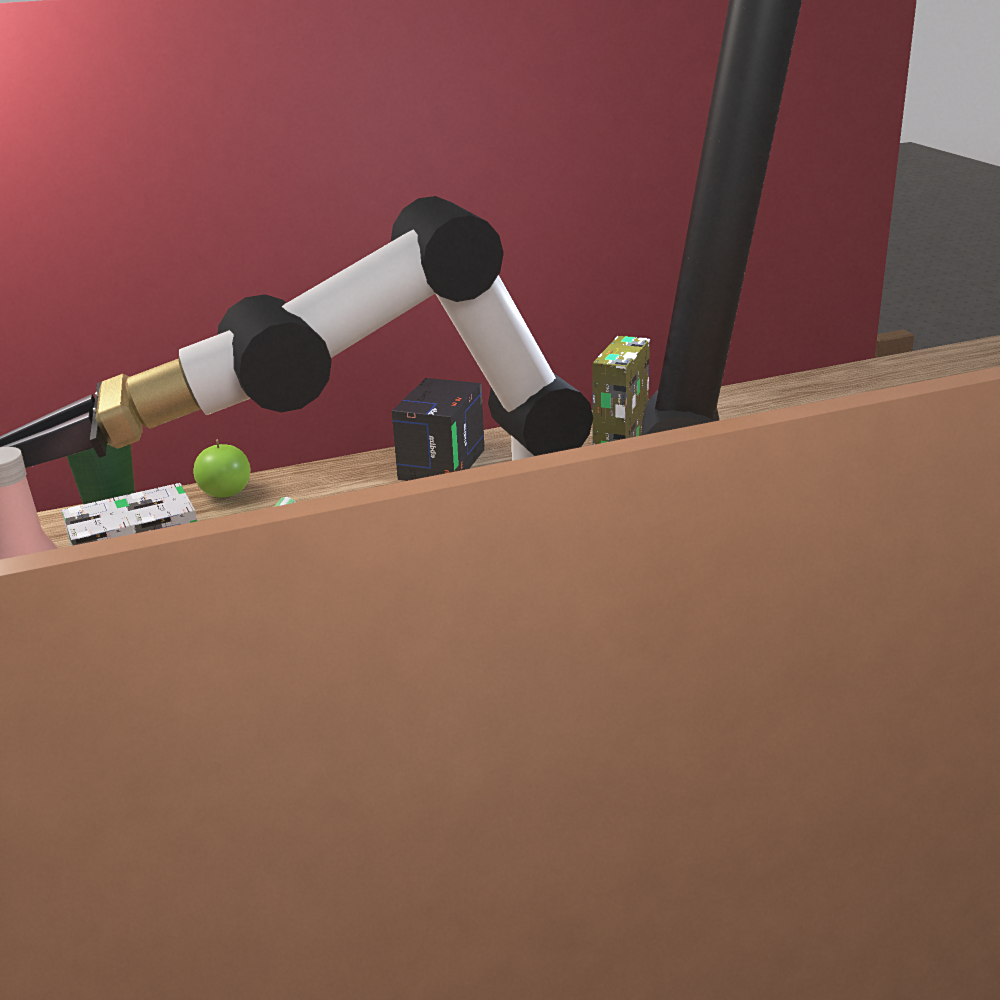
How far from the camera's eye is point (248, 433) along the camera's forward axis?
6.018ft

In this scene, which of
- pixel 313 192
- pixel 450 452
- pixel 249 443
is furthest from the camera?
pixel 249 443

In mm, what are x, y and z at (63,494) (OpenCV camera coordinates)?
(-655, -8, 1775)

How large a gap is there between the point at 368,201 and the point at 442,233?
77.7cm

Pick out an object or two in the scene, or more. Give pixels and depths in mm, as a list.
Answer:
- box (438, 428): 1385 mm

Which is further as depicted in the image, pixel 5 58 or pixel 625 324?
pixel 625 324

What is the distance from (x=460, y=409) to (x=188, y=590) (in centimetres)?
70.6

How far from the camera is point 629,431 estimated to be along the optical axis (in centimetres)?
130.6

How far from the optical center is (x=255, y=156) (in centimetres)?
166.0

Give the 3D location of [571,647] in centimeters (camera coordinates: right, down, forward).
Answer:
(5.2, 10.6, 85.3)

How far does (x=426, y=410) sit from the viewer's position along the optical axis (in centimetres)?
139.0

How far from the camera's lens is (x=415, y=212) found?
1.052 meters

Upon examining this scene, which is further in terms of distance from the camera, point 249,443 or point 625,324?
point 625,324

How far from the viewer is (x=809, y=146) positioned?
195.6 centimetres

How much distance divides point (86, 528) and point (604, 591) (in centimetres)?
62.5

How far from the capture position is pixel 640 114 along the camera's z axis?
183.0cm

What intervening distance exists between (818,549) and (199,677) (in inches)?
18.16

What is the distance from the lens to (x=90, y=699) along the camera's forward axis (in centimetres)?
73.7
